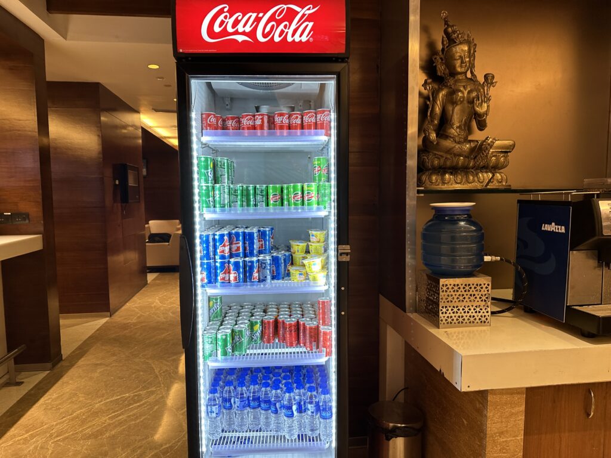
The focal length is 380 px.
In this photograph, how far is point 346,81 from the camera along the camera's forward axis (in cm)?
153

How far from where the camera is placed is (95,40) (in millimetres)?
3260

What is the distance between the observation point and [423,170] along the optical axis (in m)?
1.95

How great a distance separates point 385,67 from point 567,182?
129 centimetres

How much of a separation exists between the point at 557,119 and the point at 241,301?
2139mm

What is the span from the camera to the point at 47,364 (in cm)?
341

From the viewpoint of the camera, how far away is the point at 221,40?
1510mm

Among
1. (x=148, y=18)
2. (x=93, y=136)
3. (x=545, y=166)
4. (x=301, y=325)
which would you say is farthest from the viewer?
(x=93, y=136)

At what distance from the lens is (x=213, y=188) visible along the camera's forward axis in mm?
1735

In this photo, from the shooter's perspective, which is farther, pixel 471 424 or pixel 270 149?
pixel 270 149

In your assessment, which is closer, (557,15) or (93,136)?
(557,15)

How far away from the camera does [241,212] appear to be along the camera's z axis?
67.9 inches

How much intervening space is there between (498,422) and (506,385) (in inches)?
5.5

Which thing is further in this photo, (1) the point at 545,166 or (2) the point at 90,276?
(2) the point at 90,276

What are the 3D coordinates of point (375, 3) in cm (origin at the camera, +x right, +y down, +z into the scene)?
(39, -127, 212)

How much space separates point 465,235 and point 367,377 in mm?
1140

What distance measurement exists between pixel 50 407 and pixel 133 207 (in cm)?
380

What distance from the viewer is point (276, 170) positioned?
83.0 inches

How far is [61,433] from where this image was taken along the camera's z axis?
96.9 inches

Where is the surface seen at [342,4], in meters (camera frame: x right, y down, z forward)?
(0.15, -0.91, 1.52)

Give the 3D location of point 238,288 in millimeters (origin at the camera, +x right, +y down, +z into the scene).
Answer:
(-307, 271, 1722)

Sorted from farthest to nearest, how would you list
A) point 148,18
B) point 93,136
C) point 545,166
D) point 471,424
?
point 93,136
point 148,18
point 545,166
point 471,424

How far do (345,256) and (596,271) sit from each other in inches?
39.6
